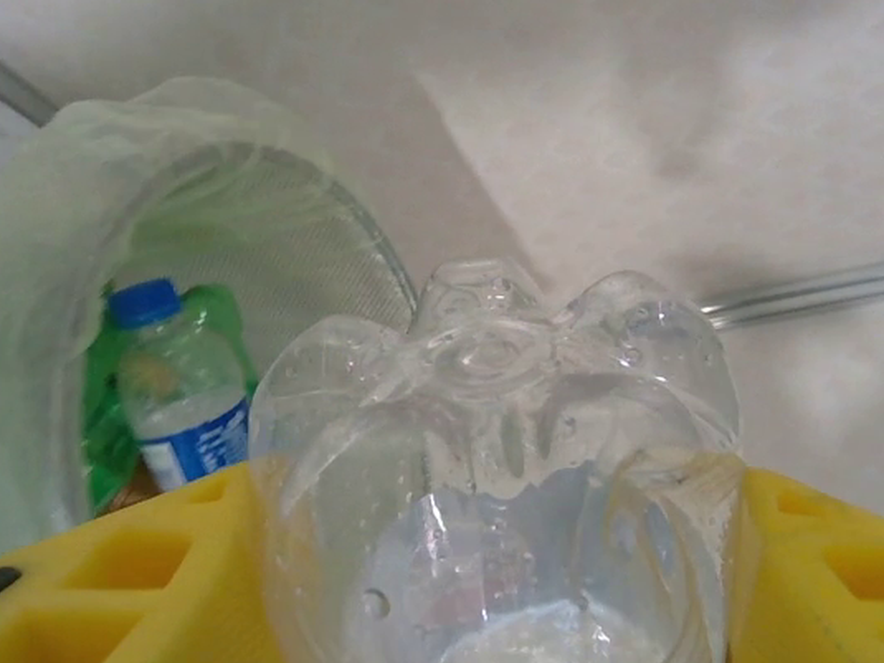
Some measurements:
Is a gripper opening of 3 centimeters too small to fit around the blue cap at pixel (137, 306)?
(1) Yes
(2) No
2
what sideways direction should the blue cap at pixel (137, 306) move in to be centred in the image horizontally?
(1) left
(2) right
2
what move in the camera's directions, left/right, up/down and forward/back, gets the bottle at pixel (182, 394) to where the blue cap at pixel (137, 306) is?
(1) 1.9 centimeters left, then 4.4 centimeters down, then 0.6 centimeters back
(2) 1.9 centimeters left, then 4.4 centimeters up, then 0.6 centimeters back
2
